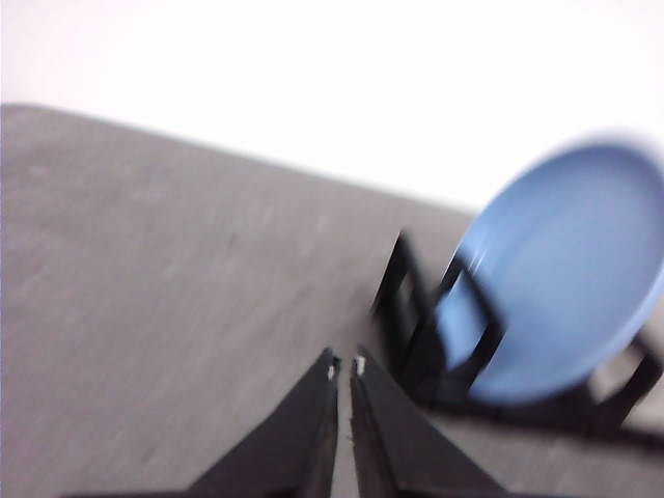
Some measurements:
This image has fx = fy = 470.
How much further from the lens than the surface at (473, 226) is the surface at (573, 20)? (in centimeters)
21.1
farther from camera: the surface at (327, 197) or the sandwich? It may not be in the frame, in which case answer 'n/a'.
n/a
Locate a blue plate and estimate the distance from the camera (centimeters). It may not be in the frame, in which case answer 'n/a'.
(564, 285), 34.1 cm
